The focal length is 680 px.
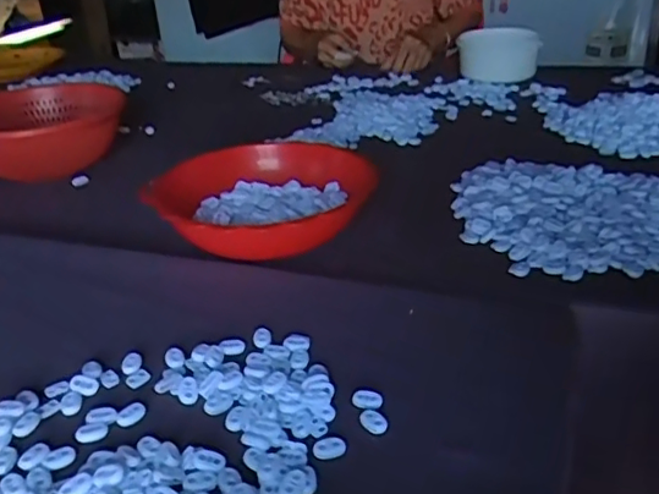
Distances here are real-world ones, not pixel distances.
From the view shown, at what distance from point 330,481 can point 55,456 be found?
194 mm

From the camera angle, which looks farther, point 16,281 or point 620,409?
point 16,281

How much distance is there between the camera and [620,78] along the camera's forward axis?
1.225 meters

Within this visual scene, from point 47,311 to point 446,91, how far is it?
859 millimetres

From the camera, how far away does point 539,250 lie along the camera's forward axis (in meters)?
0.709

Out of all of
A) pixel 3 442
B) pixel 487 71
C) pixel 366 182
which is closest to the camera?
pixel 3 442

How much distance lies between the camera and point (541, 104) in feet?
3.830

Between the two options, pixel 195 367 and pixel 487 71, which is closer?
pixel 195 367

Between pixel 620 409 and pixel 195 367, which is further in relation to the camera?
pixel 620 409

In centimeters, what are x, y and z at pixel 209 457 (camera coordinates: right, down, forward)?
(-8.2, 14.4, 46.6)

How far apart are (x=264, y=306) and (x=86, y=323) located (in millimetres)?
166

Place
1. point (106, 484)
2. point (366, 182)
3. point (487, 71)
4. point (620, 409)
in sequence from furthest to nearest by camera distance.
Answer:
point (487, 71) > point (366, 182) > point (620, 409) > point (106, 484)

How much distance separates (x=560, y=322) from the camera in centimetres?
62.3

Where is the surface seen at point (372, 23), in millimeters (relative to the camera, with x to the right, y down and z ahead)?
(93, -487, 1486)

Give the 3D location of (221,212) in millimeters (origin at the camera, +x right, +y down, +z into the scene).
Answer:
(-125, -41, 794)

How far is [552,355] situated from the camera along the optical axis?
23.68 inches

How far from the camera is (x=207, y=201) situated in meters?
0.832

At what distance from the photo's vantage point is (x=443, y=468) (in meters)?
0.456

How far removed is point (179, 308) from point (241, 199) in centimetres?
22.0

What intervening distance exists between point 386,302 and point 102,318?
26.6 cm

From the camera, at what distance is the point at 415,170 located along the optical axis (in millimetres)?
1042

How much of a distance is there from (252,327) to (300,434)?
140 mm

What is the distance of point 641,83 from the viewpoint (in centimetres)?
120.0
